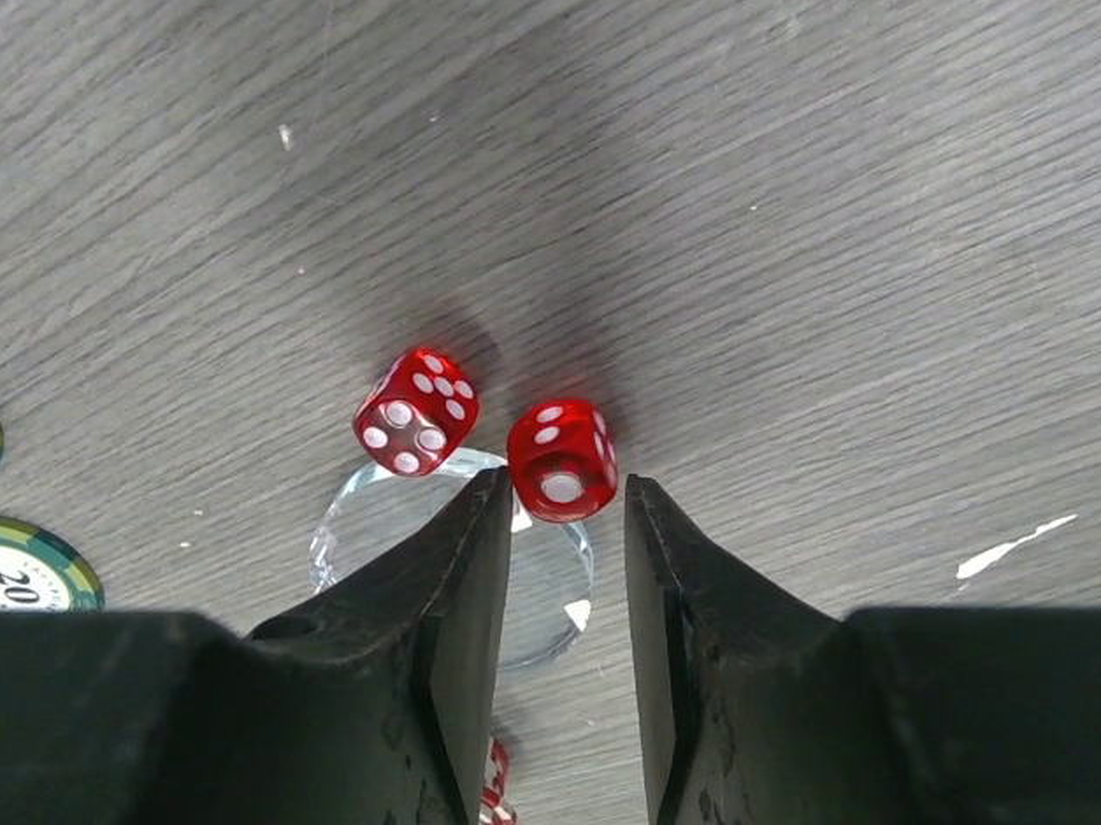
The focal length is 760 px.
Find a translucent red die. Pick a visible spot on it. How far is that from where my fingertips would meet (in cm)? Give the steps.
Where the fingertips would meet: pixel (562, 492), depth ≈ 14.9 cm
Translucent red die: pixel (561, 451), depth ≈ 14.2 cm
Forward = object depth − fingertip depth = 14.2 − 14.9 = -0.7 cm
Right of the fingertips ≈ 0.0 cm
Down from the fingertips ≈ -0.8 cm
Straight-line distance = √(forward² + right² + down²) = √((-0.7)² + 0.0² + (-0.8)²) = 1.1 cm
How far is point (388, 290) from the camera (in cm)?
14.3
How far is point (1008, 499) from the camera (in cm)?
15.6
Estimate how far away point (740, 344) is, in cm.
14.3
